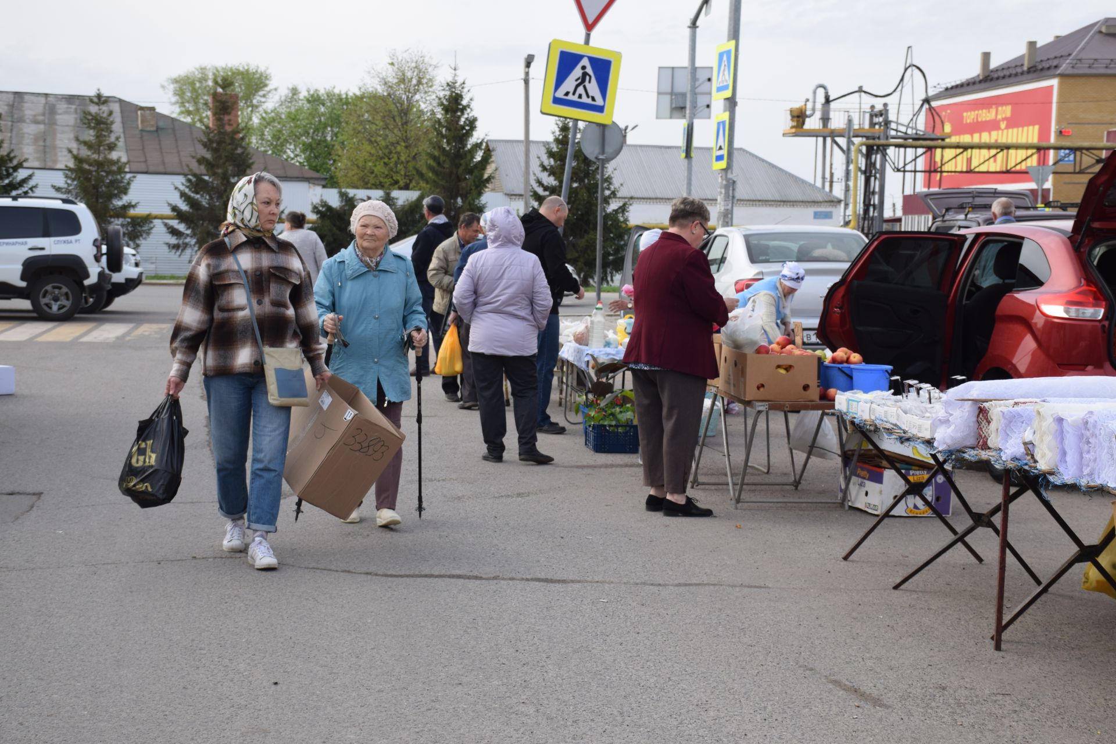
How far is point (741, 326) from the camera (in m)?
7.574
